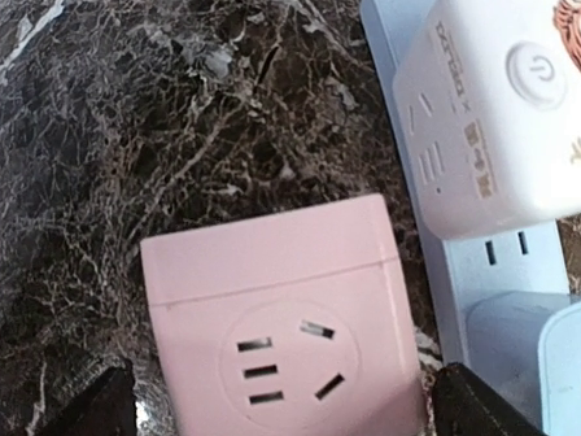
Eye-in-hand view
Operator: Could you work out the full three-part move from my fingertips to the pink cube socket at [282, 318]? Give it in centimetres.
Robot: 0.2 centimeters left, 1.7 centimeters up, 0.8 centimeters forward
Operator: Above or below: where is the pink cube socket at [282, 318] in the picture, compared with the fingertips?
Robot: above
